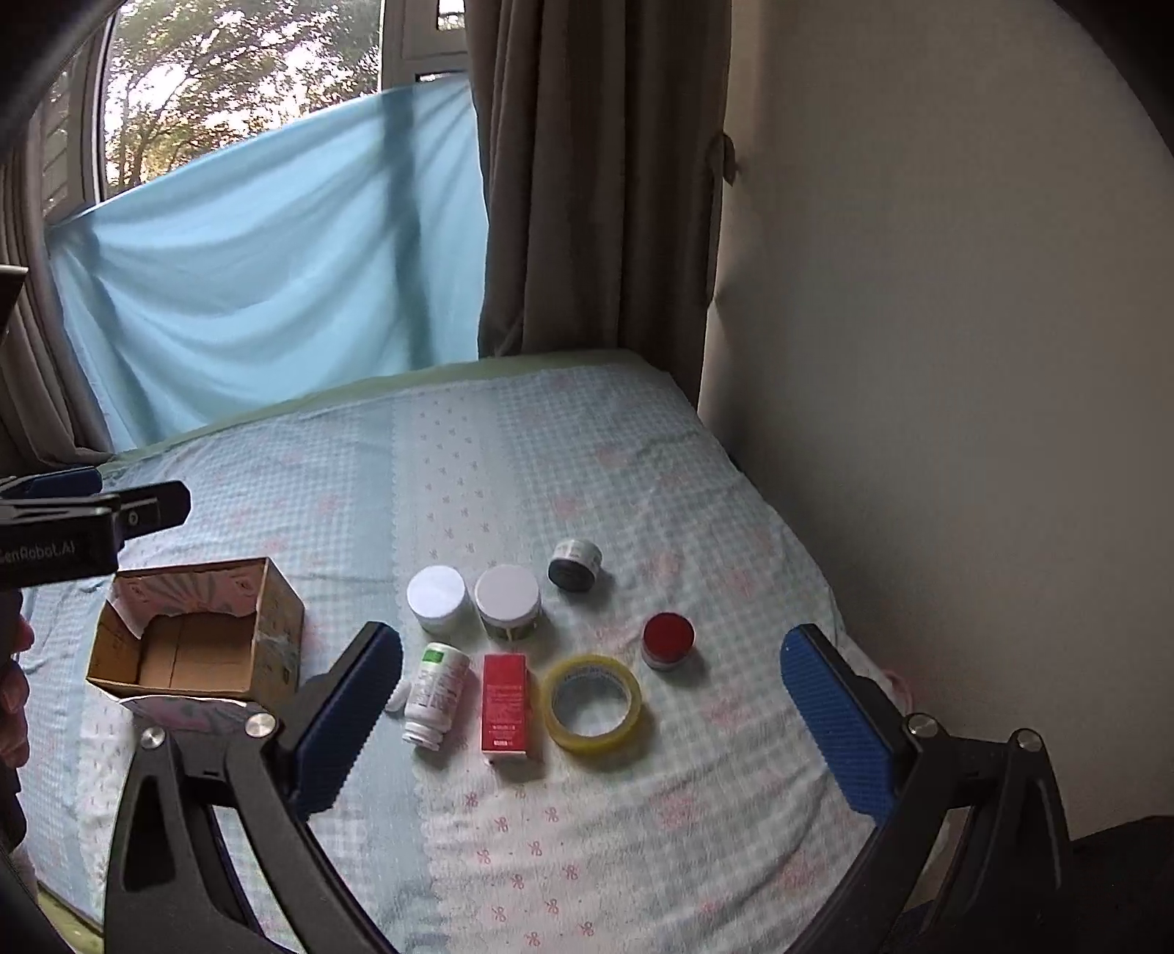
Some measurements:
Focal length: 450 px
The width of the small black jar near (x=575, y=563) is 5.4cm.
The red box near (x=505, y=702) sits 38.4cm from the camera.
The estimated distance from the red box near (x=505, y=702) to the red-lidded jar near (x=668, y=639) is 17.0cm.
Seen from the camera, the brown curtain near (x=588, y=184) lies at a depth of 68.1cm.
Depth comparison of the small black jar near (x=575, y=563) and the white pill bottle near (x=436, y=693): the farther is the small black jar.
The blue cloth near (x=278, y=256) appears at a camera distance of 73.2cm.
